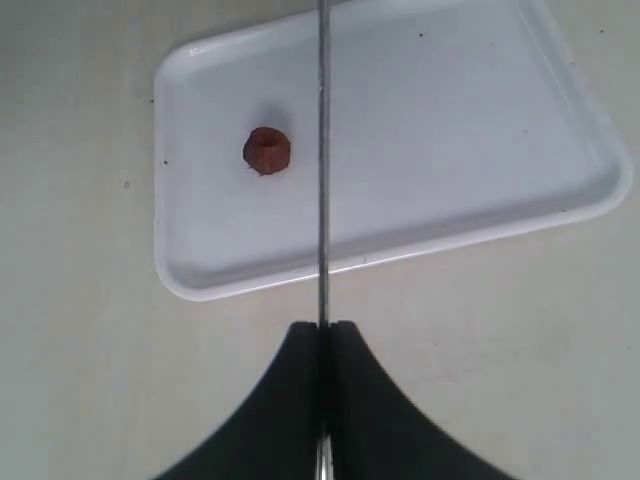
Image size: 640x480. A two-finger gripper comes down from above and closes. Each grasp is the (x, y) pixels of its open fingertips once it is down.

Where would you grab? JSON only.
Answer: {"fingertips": [[232, 176], [308, 141]]}

